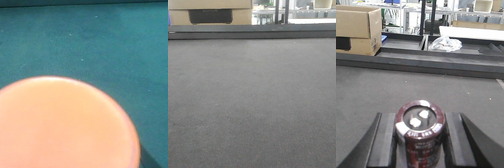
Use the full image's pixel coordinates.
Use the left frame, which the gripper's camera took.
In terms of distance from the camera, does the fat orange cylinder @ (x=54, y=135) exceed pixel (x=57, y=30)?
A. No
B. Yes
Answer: A
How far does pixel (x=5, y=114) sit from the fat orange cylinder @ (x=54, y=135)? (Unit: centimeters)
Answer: 1.6 centimeters.
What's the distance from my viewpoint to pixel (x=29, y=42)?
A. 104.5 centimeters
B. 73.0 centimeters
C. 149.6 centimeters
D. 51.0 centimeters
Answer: B
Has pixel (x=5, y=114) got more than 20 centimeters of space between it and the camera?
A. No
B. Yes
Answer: A
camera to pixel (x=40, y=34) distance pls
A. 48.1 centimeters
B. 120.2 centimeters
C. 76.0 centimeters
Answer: C
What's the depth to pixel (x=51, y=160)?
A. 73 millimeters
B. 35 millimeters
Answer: A
